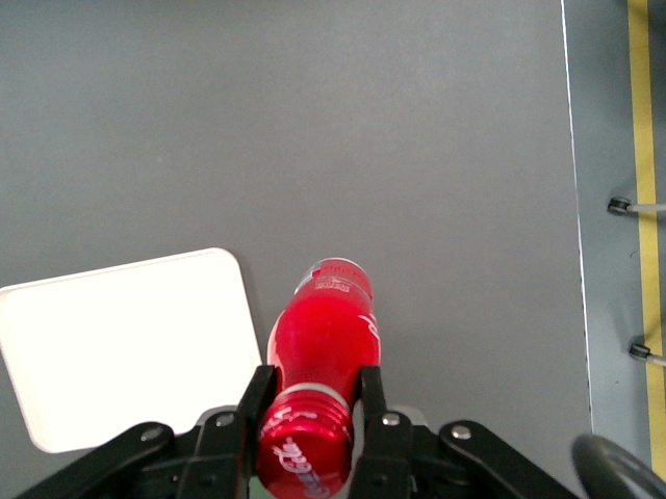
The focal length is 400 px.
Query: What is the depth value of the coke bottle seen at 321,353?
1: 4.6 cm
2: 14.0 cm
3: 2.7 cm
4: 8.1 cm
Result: 2
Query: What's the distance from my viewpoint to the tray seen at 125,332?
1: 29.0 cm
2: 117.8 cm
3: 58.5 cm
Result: 3
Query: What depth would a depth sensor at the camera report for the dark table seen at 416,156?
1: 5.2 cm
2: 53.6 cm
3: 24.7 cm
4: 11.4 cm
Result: 2
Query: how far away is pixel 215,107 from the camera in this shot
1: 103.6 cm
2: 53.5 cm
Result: 2
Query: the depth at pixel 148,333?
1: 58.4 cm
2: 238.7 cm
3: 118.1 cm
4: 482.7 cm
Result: 1
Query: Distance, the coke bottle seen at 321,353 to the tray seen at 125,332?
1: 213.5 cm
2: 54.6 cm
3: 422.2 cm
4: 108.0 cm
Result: 2
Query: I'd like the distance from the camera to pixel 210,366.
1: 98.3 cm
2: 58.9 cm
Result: 2
